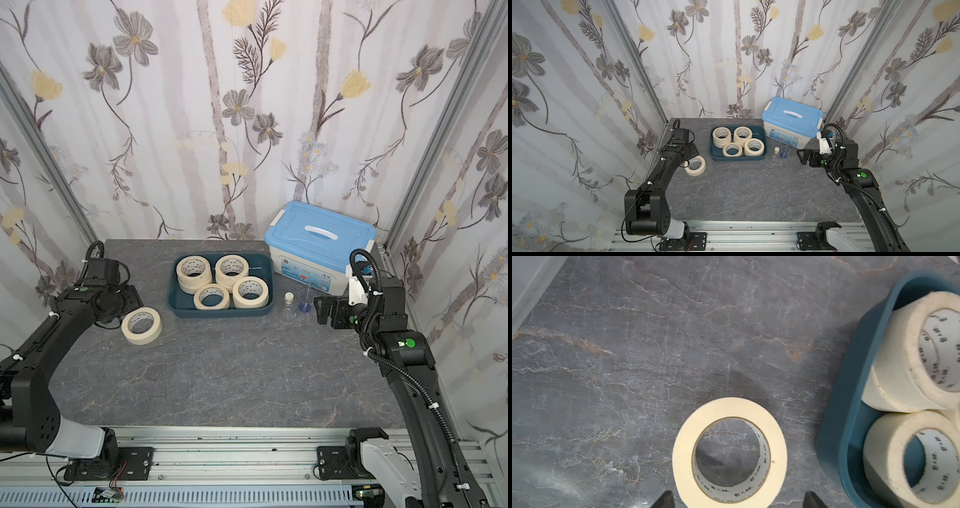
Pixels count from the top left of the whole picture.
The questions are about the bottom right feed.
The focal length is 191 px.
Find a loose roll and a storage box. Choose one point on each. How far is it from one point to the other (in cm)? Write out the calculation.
Loose roll: at (684, 461), depth ≈ 18.3 cm
Storage box: at (844, 449), depth ≈ 17.3 cm
Difference across the image ≈ 14.7 cm
Depth difference = 18.3 - 17.3 = 1.0 cm
Total distance = √(difference across the image² + depth difference²) = √(14.7² + 1.0²) = 14.7 cm
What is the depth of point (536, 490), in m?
0.192
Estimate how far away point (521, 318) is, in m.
0.202
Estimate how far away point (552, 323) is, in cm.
20.6
